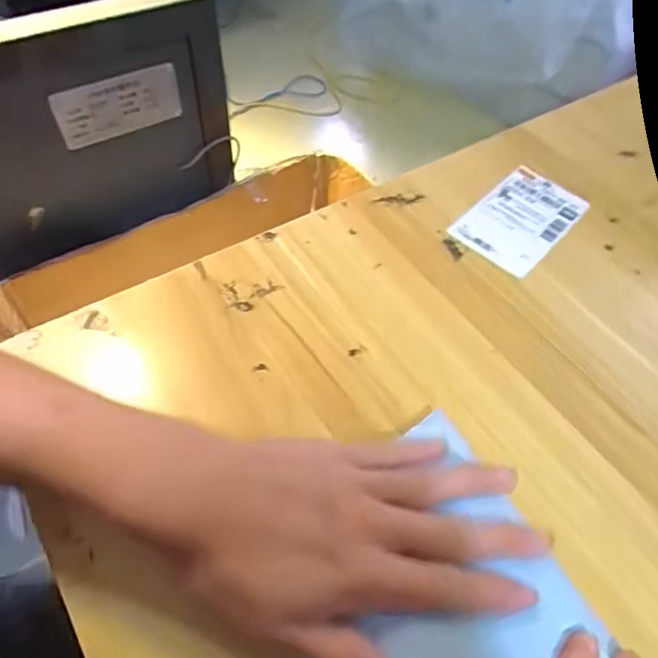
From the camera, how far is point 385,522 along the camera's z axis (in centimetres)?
25.0

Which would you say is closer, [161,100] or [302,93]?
[161,100]

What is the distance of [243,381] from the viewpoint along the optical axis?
355 mm

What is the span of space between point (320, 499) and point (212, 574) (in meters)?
0.057

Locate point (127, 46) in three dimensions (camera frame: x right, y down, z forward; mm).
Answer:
(-231, -324, 593)

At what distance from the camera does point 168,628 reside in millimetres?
262

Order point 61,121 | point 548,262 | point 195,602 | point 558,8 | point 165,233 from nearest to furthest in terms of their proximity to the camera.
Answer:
point 195,602
point 548,262
point 61,121
point 165,233
point 558,8

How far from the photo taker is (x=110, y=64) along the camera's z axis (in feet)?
1.955

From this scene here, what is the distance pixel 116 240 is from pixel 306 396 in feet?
1.672

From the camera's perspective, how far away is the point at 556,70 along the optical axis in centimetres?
154.9

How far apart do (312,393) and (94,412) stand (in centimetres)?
15.0

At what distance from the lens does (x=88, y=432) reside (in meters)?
0.238

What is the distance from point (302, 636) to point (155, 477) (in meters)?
0.092

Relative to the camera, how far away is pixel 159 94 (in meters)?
0.656

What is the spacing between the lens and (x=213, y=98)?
2.289 ft

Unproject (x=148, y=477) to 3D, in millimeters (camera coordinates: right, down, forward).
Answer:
(-79, 65, 227)

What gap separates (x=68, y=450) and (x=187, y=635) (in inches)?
4.44

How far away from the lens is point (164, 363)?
1.187 ft

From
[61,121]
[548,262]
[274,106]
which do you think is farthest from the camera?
[274,106]

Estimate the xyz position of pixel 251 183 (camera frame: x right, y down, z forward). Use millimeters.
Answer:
(-125, -234, 834)

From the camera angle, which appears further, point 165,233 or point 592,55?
point 592,55

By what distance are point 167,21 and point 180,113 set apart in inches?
4.40

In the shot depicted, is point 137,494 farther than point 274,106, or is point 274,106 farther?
point 274,106
